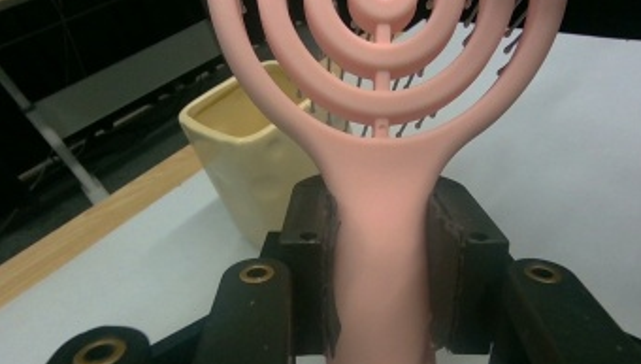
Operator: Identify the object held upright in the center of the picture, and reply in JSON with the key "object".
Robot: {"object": "hairbrush"}
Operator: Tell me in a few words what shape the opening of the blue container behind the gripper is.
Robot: The container is yellow, not blue; its opening is squarish with rounded corners.
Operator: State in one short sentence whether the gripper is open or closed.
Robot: The gripper is closed around the handle of a pink object.
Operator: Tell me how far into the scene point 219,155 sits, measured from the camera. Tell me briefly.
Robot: That's 0.240 m.
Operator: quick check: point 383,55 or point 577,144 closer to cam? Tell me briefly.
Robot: The nearer one is point 383,55.
